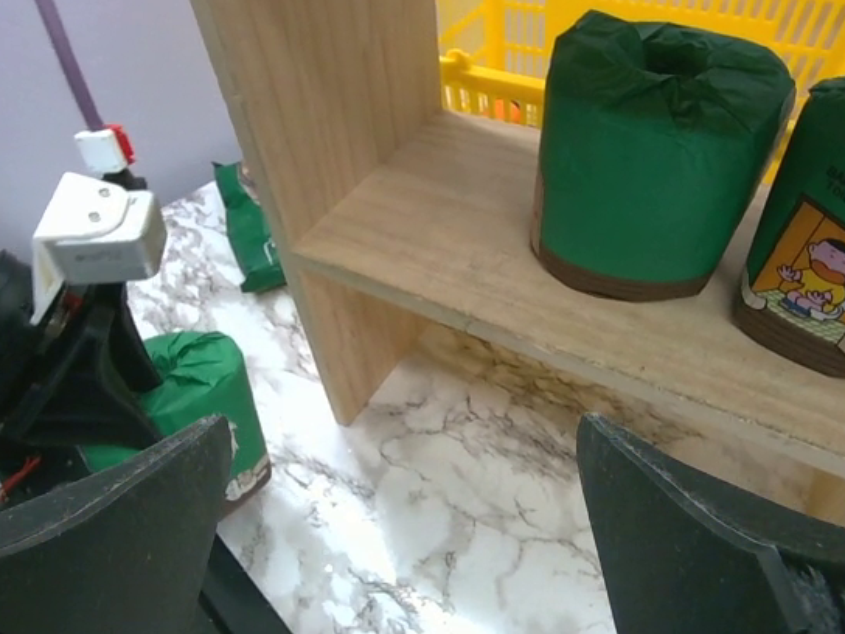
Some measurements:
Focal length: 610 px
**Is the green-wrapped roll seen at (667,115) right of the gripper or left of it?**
right

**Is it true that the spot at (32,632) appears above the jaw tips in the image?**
nope

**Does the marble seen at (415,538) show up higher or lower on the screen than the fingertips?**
lower

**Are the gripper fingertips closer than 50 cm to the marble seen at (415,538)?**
yep

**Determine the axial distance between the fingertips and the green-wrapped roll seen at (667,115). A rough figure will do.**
16 cm

